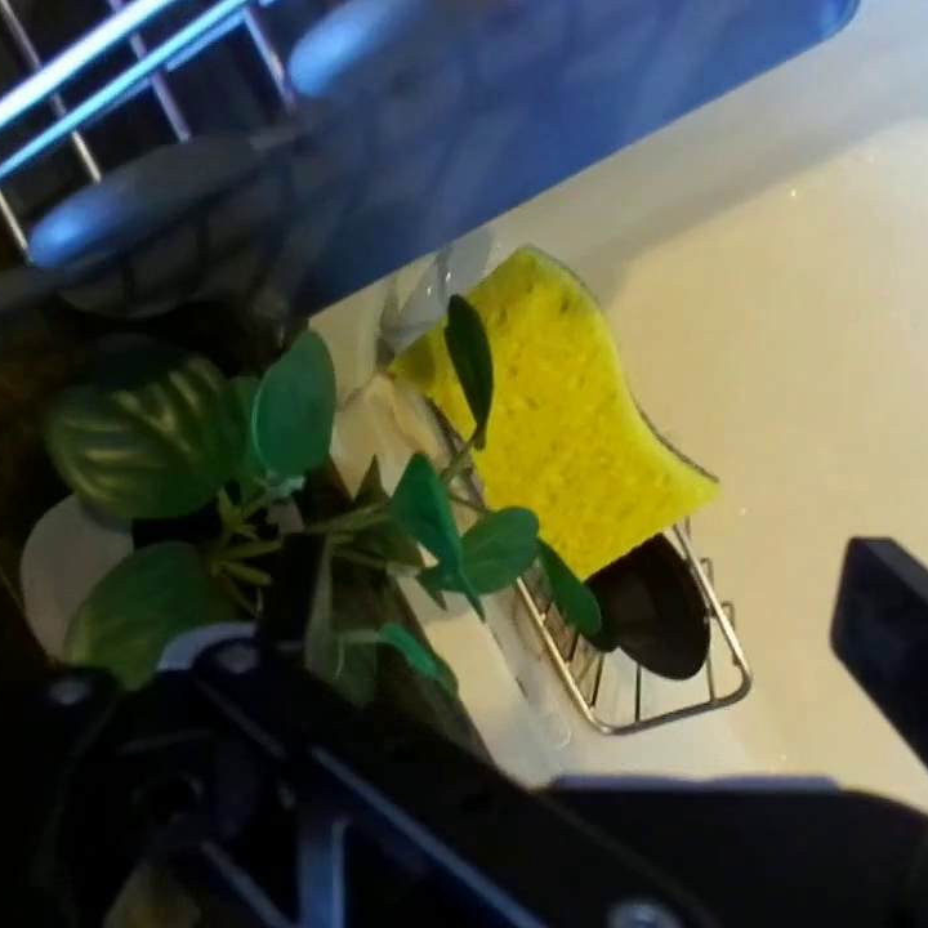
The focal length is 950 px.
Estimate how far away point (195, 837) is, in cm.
11.4
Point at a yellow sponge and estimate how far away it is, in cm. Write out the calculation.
Location: (551, 420)
Edge pixels: (469, 294), (638, 544)
Size in the image = √((638 - 469)² + (544 - 294)²) = 302 px
Actual size ≈ 11.3 cm
Depth = focal length · actual size / size in the image = 950 · 11.3 / 302 = 35.5 cm
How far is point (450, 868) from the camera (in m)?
0.08
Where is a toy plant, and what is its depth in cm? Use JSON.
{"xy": [427, 507], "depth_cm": 25.6}
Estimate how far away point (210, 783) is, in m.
0.12
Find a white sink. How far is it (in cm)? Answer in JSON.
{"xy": [860, 387], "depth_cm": 47.6}
